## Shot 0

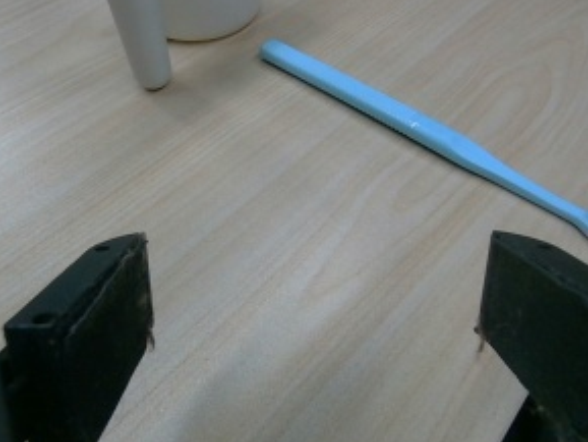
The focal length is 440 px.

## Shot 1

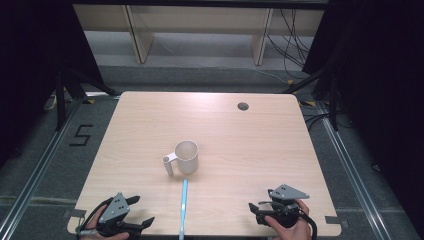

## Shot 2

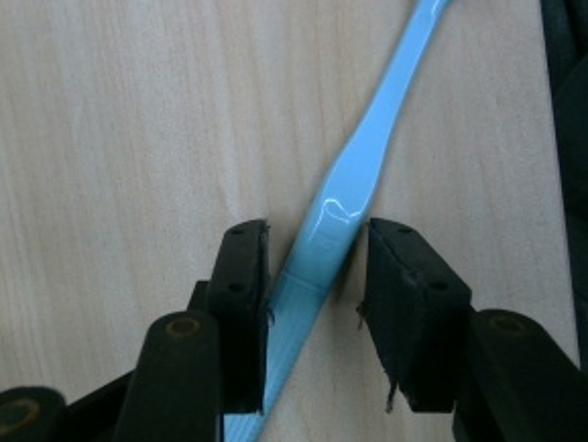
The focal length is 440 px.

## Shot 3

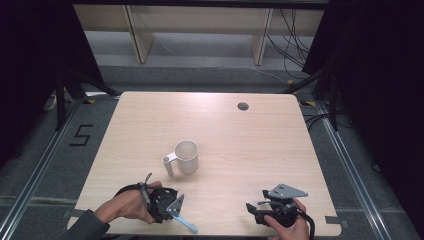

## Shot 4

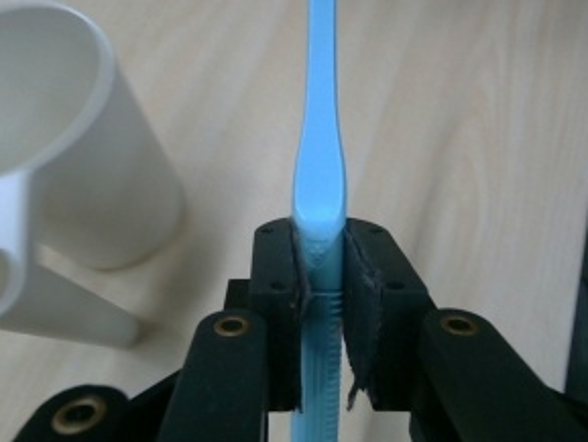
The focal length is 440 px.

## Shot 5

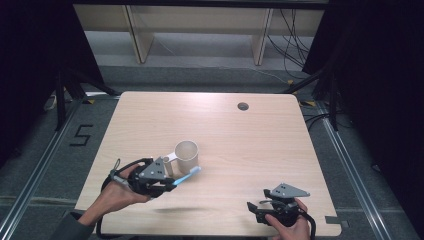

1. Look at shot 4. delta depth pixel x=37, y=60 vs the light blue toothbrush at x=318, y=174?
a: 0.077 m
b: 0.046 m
a: 0.077 m
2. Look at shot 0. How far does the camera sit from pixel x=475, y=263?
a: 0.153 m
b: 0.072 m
a: 0.153 m
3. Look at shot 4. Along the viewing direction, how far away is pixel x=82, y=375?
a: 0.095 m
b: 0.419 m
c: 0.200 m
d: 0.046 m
c: 0.200 m
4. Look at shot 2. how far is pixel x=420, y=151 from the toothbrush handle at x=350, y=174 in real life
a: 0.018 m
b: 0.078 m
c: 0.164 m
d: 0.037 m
a: 0.018 m
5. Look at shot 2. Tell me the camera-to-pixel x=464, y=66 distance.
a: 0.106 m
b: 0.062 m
a: 0.106 m
